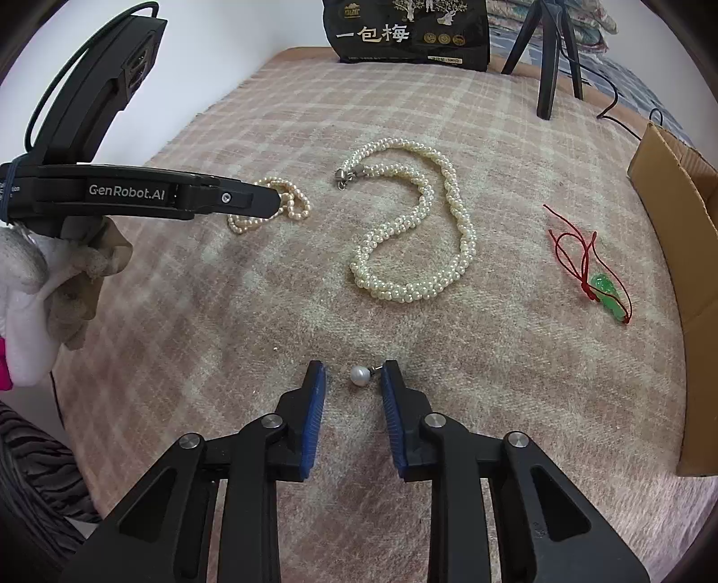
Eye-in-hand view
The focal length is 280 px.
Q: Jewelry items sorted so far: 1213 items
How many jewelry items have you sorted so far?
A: 1213 items
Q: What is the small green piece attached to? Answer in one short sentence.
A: The small green piece is attached to a red cord.
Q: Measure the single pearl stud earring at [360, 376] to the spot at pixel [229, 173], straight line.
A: 20.5cm
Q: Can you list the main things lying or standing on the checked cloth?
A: Pearl necklace, beaded loop, pearl stud, green pendant, cardboard box, black package, black-legged stand
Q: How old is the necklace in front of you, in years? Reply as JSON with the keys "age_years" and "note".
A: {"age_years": null, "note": "The photo can't show how old the necklace is."}
